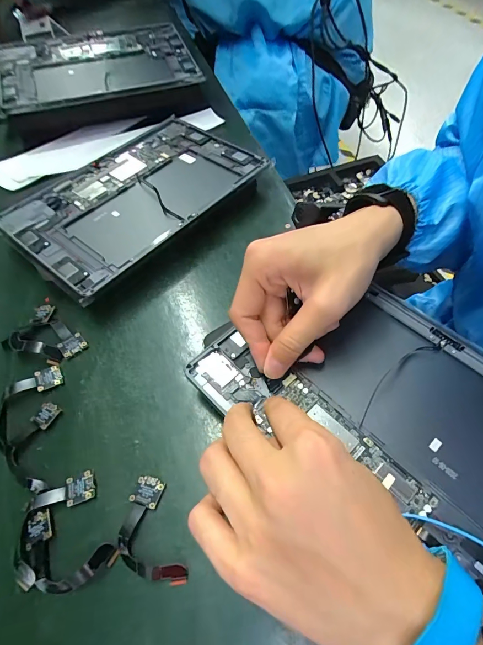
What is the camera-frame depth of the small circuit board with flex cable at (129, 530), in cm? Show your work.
Edge pixels: (143, 475), (172, 585)
True size parallel to the image plane ≈ 7.5 cm
Size in pixels = √((172 − 143)² + (585 − 475)²) = 114 px
Focal length ≈ 340 px
Depth = focal length × true size ÷ size in pixels = 340 × 7.5 ÷ 114 = 22.4 cm
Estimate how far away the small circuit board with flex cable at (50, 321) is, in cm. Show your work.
Edge pixels: (6, 350), (54, 305)
True size parallel to the image plane ≈ 5.8 cm
Size in pixels = √((54 − 6)² + (350 − 305)²) = 66 px
Depth = focal length × true size ÷ size in pixels = 340 × 5.8 ÷ 66 = 29.9 cm
